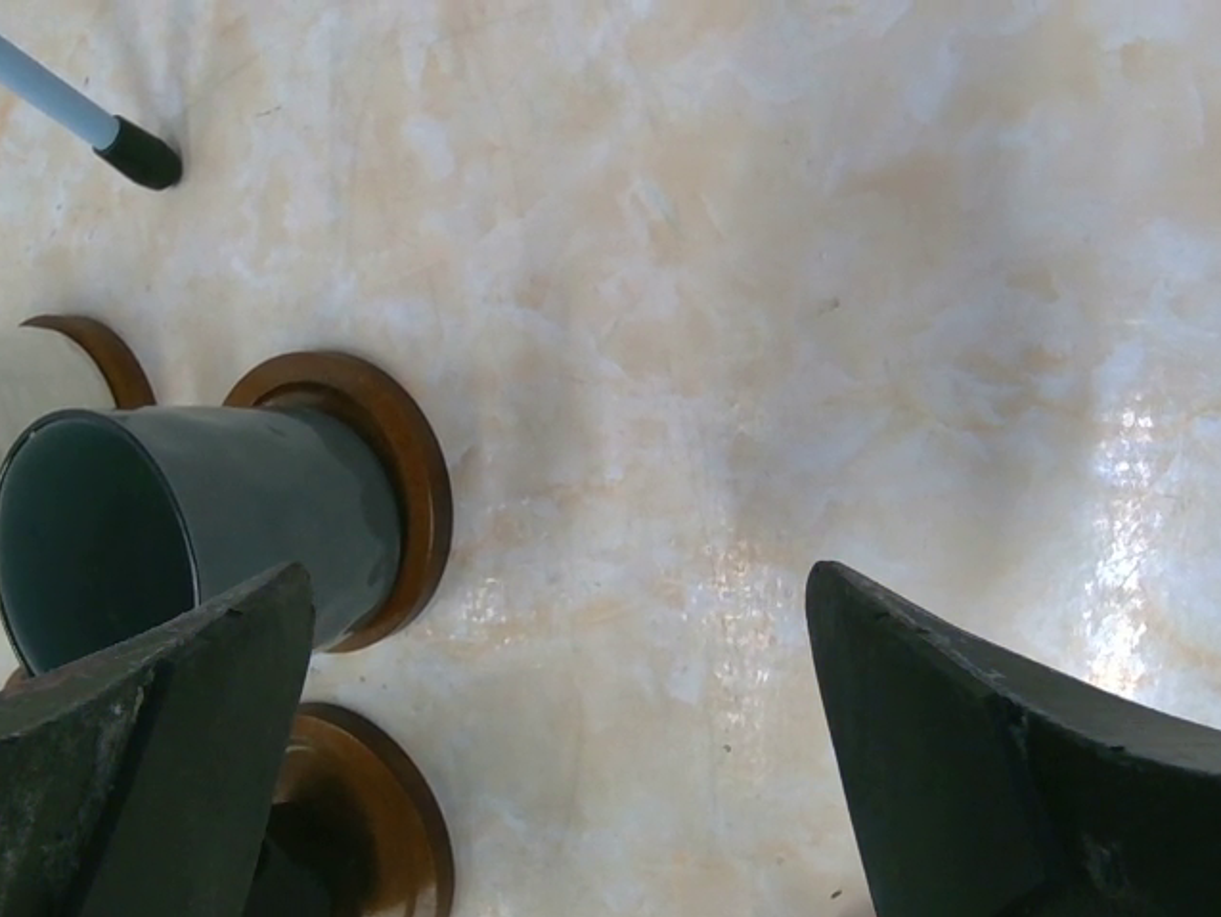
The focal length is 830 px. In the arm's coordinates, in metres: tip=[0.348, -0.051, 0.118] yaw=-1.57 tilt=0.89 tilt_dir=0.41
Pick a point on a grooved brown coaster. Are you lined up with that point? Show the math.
Grooved brown coaster: pixel (324, 381)
Where the gripper would land if lowered straight down: (721, 511)
Gap right in the image ≈ -0.139 m
Gap up in the image ≈ 0.038 m
Image right, in the arm's axes = (cos(yaw), sin(yaw)) = (cos(-1.57), sin(-1.57)) = (0.001, -1.000)
Image up, in the arm's axes = (-sin(yaw), cos(yaw)) = (1.000, 0.001)
Move = gap right × image right + gap up × image up = -0.139 × (0.001, -1.000) + 0.038 × (1.000, 0.001) = (0.038, 0.139) m
New position = tip + move = (0.348, -0.051) + (0.038, 0.139) = (0.386, 0.088) m
Distance to move = √(0.038² + 0.139²) = 0.144 m
Lined up (within 0.02 m)? 0.144 ≥ 0.02, so no
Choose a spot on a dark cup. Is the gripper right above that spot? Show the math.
Dark cup: pixel (131, 498)
Where the gripper would land if lowered straight down: (721, 511)
Gap right in the image ≈ -0.177 m
Gap up in the image ≈ 0.000 m
Image right, in the arm's axes = (cos(yaw), sin(yaw)) = (cos(-1.57), sin(-1.57)) = (0.001, -1.000)
Image up, in the arm's axes = (-sin(yaw), cos(yaw)) = (1.000, 0.001)
Move = gap right × image right + gap up × image up = -0.177 × (0.001, -1.000) + 0.000 × (1.000, 0.001) = (0.000, 0.177) m
New position = tip + move = (0.348, -0.051) + (0.000, 0.177) = (0.348, 0.126) m
Distance to move = √(0.000² + 0.177²) = 0.177 m
Lined up (within 0.02 m)? 0.177 ≥ 0.02, so no
